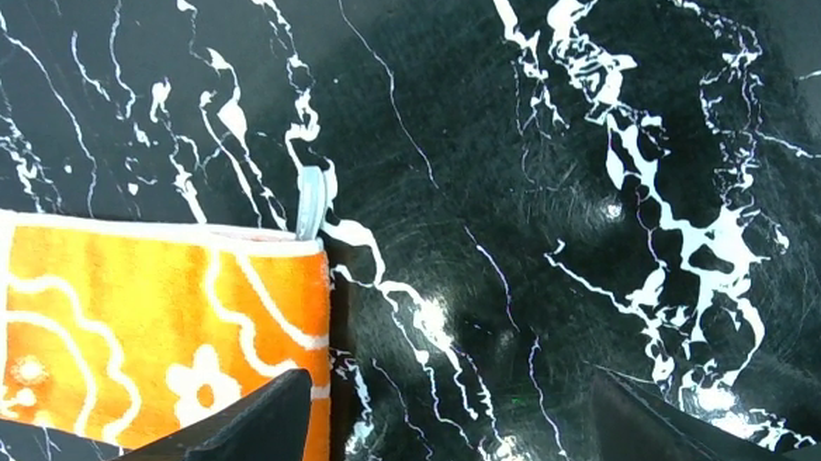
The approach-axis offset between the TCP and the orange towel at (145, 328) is 0.11m.
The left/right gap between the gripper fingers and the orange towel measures 0.17m to the left.
